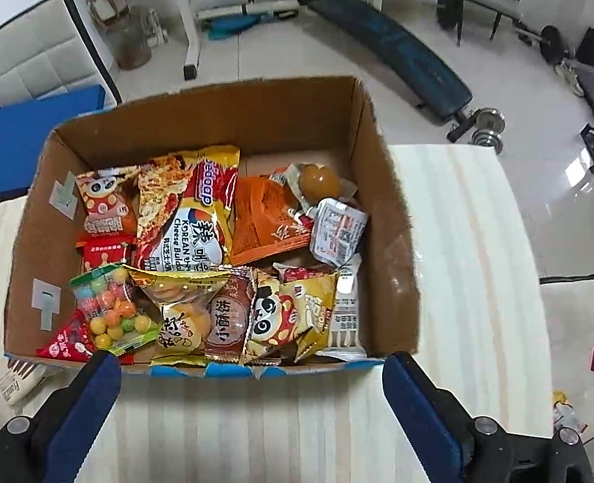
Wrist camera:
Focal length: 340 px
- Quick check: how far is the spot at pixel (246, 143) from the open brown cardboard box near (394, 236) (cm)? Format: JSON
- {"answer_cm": 19.9}
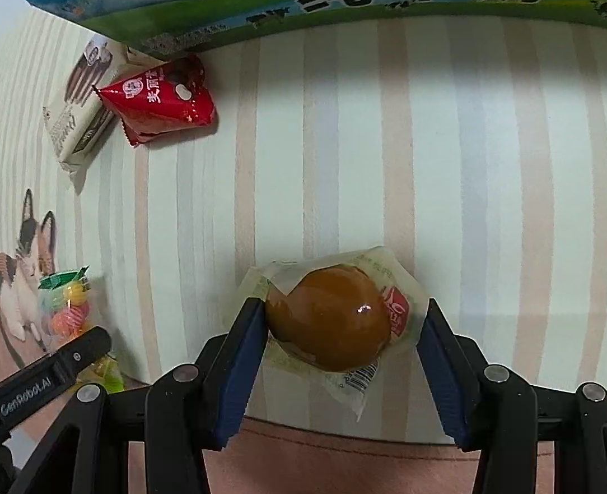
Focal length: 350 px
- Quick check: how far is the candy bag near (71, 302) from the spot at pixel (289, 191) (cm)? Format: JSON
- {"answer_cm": 17.8}
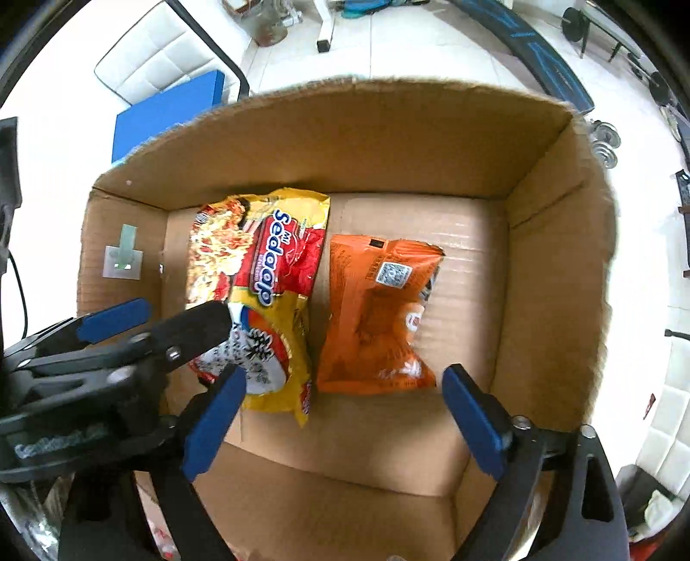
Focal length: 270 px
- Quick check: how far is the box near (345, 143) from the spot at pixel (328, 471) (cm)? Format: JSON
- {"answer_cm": 23.6}
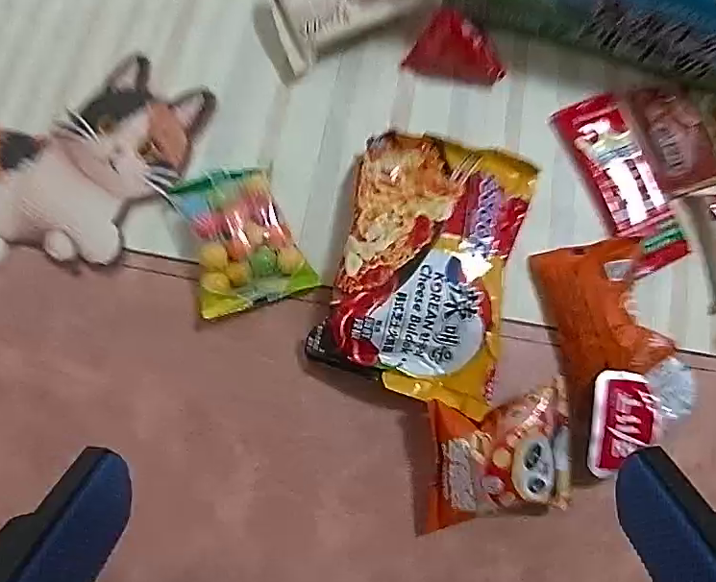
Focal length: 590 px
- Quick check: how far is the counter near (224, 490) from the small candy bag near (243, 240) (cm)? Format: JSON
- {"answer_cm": 16.6}
